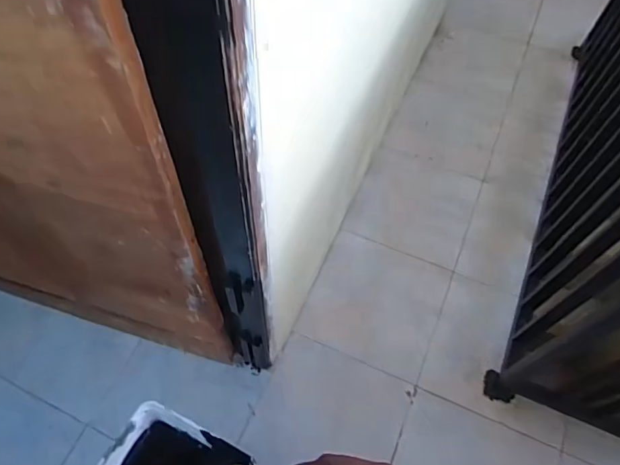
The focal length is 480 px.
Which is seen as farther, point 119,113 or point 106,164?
point 106,164

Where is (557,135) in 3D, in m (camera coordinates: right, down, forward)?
(0.875, -0.344, 1.812)

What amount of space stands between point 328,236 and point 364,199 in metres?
0.39

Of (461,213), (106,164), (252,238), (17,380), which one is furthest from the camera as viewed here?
(461,213)

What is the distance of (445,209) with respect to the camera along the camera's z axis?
1.66m

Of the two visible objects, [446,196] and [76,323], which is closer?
[76,323]

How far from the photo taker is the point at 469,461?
1276 mm

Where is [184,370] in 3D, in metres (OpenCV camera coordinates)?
(-0.361, 0.395, 1.331)

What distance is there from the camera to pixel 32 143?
1.995 feet

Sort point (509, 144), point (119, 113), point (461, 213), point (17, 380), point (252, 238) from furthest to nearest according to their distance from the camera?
1. point (509, 144)
2. point (461, 213)
3. point (17, 380)
4. point (252, 238)
5. point (119, 113)

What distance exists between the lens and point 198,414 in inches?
51.66

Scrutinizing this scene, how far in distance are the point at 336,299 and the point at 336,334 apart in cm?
10.5

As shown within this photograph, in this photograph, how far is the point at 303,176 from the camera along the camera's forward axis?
139.2 cm

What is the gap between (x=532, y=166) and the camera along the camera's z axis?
1755 mm

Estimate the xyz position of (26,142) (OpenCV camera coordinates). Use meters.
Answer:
(-0.378, -0.119, 0.611)

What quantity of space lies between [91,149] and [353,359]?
1004 millimetres

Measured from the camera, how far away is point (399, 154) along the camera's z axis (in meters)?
1.78

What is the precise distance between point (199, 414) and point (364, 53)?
107.4cm

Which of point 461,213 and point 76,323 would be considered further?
point 461,213

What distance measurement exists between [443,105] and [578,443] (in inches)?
53.07

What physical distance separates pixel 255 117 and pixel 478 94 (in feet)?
5.62

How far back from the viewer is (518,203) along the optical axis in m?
1.68

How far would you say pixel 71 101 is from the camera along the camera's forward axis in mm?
523
